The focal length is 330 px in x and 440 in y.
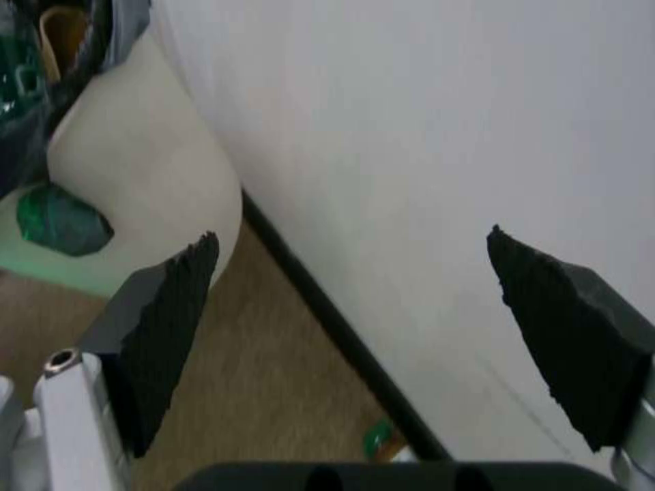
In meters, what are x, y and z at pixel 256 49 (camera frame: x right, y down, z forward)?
(-0.087, -0.181, 0.406)

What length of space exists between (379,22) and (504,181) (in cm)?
12.8

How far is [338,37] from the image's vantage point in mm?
293

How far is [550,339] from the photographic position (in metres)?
0.093

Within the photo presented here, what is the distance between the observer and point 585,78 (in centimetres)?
17.0

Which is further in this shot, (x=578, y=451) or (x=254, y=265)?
(x=254, y=265)

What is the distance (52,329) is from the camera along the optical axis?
51.2 centimetres

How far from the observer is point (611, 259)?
0.190m

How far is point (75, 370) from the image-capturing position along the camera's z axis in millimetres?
73

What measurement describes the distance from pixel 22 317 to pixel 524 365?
2.244ft

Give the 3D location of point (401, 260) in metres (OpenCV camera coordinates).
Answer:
(0.075, 0.011, 0.339)

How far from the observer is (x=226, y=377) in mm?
519

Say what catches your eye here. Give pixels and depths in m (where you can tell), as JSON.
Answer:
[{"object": "white wall", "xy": [409, 136], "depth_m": 0.272}, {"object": "bin", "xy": [137, 170]}]

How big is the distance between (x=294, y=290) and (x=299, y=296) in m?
0.013

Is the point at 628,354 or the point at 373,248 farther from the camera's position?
the point at 373,248

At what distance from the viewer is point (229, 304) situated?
0.578 m

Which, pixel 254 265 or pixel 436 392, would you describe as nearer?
pixel 436 392

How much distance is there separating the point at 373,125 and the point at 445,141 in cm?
7.4
